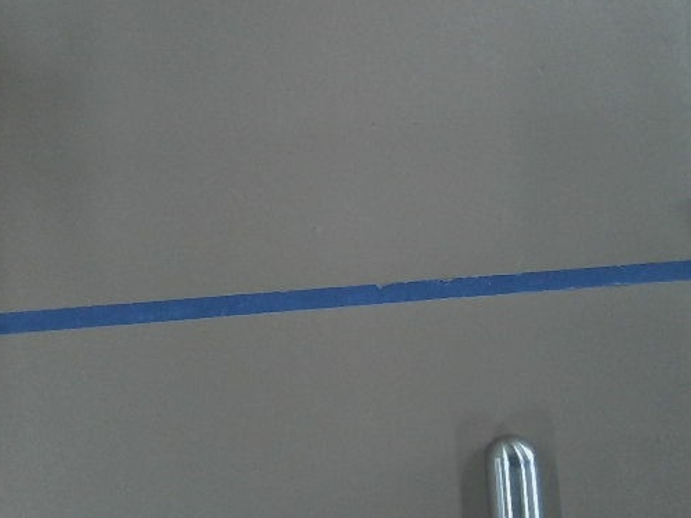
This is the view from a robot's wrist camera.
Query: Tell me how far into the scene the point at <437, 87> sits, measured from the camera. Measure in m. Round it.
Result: Roughly 0.31 m.
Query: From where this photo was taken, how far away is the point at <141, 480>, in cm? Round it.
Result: 31 cm, roughly.
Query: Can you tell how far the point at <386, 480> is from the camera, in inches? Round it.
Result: 12 in, roughly.
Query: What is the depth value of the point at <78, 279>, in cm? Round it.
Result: Estimated at 30 cm.
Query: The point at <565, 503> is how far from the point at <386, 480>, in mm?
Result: Roughly 90 mm.
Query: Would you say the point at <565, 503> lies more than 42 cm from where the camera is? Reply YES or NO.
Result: NO
